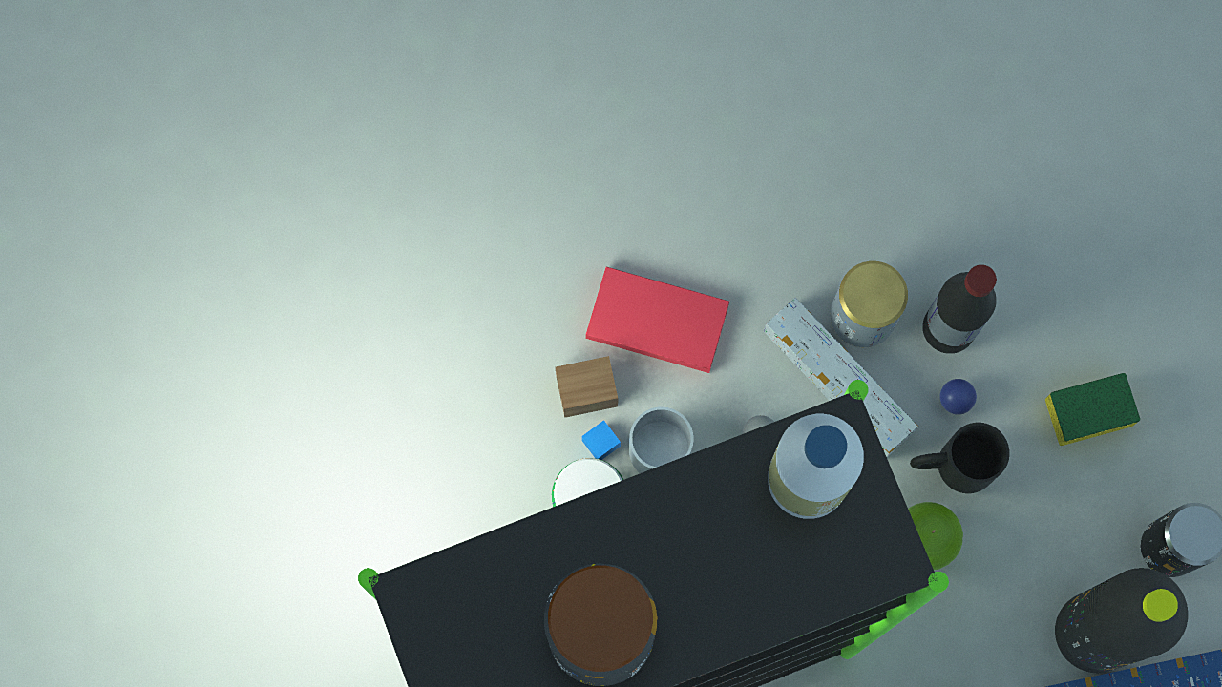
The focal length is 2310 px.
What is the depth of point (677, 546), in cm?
181.0
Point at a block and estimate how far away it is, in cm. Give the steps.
Location: (586, 386)
Edge pixels: (560, 392), (614, 381)
Size in the image = sqrt((614 - 560)^2 + (392 - 381)^2) = 55 px
Physical size: about 6.0 cm
Distance = focal length * physical size / size in the image = 2310 * 6.0 / 55 = 252.0 cm
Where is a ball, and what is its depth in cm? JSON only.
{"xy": [958, 396], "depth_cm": 252.4}
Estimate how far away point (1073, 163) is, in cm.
261.9
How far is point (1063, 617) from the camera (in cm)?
246.7
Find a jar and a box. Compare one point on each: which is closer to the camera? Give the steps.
Jar: at (600, 624), depth: about 166.6 cm
Box: at (657, 320), depth: about 255.9 cm
Compare the depths: 166.6 < 255.9
Closer: jar
